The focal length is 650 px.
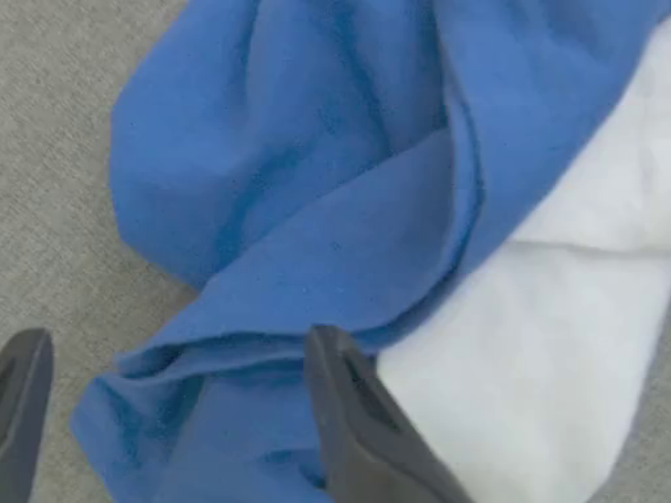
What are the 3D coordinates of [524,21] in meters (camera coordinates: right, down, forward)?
(0.033, -0.042, 0.133)

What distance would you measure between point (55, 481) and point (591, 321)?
143 millimetres

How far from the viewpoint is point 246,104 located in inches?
6.20

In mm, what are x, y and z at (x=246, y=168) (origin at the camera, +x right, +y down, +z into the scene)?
(-21, -20, 152)

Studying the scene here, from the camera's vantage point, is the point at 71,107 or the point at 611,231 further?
the point at 71,107

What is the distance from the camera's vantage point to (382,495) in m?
0.081

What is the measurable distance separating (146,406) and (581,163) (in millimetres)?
105

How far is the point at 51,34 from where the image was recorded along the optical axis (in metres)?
0.181

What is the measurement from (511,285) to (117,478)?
0.105 meters

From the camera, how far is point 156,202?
0.509 ft

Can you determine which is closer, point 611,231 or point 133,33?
point 611,231

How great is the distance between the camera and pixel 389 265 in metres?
0.133

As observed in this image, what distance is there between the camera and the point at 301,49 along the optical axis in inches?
6.05

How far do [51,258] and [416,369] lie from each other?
109 mm

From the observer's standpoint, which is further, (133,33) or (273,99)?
(133,33)

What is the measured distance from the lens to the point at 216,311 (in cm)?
13.6

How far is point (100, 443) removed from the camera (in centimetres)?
15.8

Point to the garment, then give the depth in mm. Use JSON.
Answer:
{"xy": [368, 117], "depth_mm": 159}
